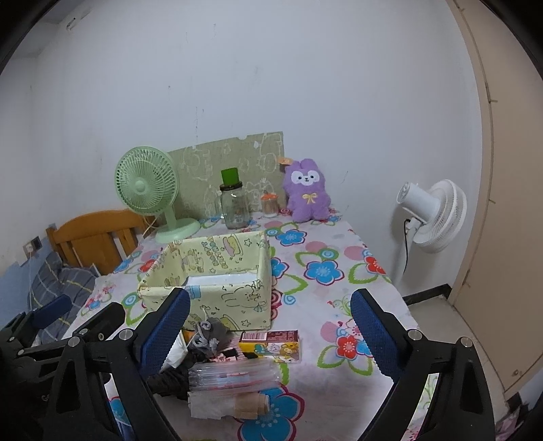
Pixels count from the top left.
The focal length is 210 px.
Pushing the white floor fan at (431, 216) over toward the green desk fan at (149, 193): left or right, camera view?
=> left
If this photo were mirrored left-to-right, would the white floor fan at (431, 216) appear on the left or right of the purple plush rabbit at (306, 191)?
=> left
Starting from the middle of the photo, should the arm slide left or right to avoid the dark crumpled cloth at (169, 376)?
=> right
